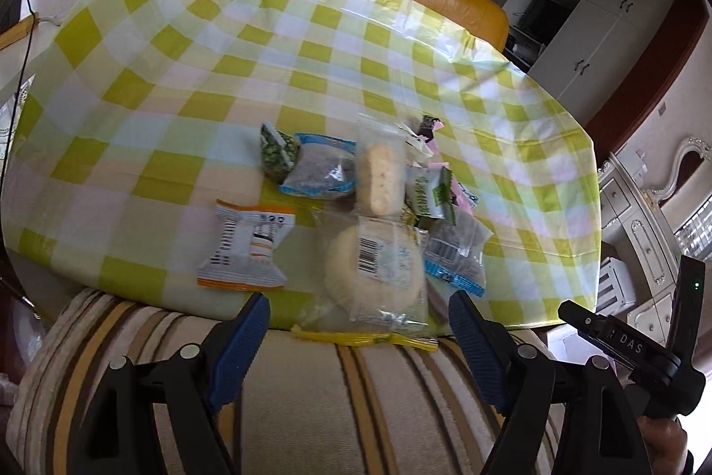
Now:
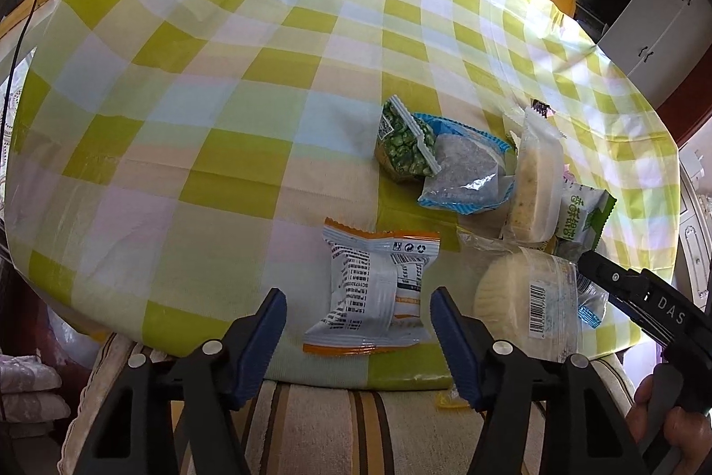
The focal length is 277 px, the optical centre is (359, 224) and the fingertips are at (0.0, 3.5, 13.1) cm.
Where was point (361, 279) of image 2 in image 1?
[230, 231]
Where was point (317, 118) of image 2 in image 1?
[227, 141]
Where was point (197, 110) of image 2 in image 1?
[145, 137]
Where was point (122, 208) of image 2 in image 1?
[92, 200]
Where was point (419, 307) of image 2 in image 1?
[270, 251]
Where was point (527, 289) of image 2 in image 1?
[357, 240]
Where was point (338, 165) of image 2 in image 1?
[237, 171]
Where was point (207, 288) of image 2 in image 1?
[142, 247]
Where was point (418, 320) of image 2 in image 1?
[269, 259]
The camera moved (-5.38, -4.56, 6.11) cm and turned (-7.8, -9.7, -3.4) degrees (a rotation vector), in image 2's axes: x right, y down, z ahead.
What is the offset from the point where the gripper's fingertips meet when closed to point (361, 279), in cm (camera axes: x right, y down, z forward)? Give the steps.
In image 1: (230, 231)
Lens distortion: small
With the camera's turn undone = (230, 231) rotated by (7.8, 9.7, 3.4) degrees = (284, 188)
Disparity in y = 188 − 279 = -91 px
Pixels from centre = 188 − 224 = -36 px
Depth = (focal length × move down − pixels from centre × move ahead) ÷ disparity = (277 × (-4.56) − (-36) × 6.11) ÷ (-91) = (-1263.12 − (-219.96)) ÷ (-91) = -1043.16 ÷ (-91) = 11.5 cm
Right of the camera = (x − centre x) × depth ÷ focal length = (361 − 359) × 11.5 ÷ 277 = 0.1 cm
Down from the camera = (y − centre y) × depth ÷ focal length = (279 − 224) × 11.5 ÷ 277 = 2.3 cm
From the fingertips = (right, down, depth) − fingertips = (0.1, 2.3, 11.5) − (0.0, 3.5, 13.1) = (0.1, -1.2, -1.6) cm
If I closed now, would that point be between the fingertips? maybe
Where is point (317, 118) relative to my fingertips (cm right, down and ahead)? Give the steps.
In image 1: (227, 141)
Lens distortion: too large to triangulate
Depth ≈ 18.1 cm
Right of the camera ≈ -2.9 cm
Down from the camera ≈ -7.4 cm
From the fingertips = (right, down, depth) − fingertips = (-2.9, -7.4, 18.1) − (0.0, 3.5, 13.1) = (-2.9, -10.9, 5.0) cm
If I closed now, would that point be between the fingertips? no
